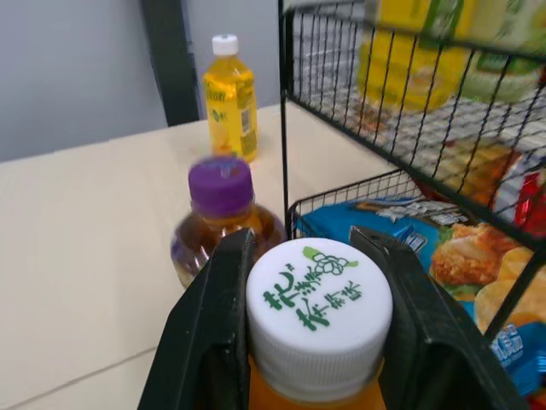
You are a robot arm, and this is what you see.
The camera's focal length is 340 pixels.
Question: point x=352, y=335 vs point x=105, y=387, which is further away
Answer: Point x=105, y=387 is further.

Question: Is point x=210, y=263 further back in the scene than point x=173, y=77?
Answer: no

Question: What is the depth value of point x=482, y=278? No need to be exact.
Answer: Roughly 18 cm.

